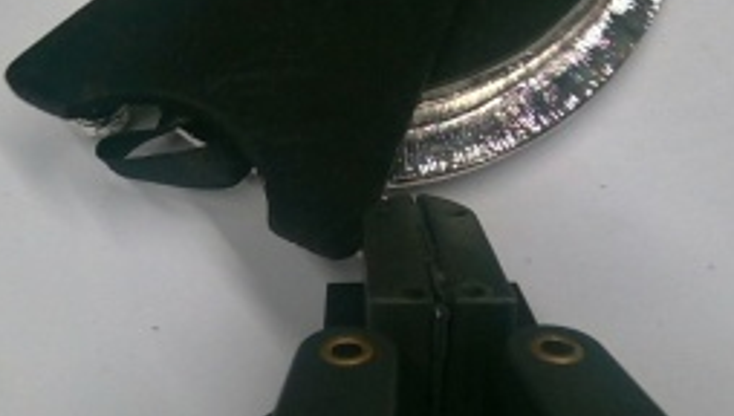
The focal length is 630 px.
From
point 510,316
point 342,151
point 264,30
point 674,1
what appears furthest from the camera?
point 674,1

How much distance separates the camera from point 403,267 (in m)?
0.08

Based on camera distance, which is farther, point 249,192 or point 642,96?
point 642,96

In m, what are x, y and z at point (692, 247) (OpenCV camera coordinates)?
(0.064, 0.008, 0.123)

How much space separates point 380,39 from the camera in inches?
5.04

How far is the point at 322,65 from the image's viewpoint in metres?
0.12

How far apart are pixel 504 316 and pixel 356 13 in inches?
3.17

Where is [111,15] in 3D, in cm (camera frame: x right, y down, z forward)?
(-4.6, -3.5, 11.2)

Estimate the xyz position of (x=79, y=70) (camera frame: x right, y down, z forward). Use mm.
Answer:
(-49, -23, 106)

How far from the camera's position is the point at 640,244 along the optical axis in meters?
0.12

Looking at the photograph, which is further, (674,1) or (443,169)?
(674,1)

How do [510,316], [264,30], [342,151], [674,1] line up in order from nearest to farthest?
[510,316], [342,151], [264,30], [674,1]

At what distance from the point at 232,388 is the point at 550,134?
0.265ft

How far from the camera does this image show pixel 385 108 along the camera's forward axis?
112 mm

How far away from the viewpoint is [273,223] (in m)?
0.10

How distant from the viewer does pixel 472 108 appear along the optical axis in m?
0.13

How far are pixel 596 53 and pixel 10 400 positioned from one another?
128 mm

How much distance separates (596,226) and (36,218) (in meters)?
0.10

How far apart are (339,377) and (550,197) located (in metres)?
0.08

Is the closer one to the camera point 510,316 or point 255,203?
point 510,316

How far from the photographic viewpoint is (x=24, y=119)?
0.395 feet

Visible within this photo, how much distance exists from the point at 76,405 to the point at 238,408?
0.084ft

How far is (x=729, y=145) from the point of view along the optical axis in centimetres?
13.5
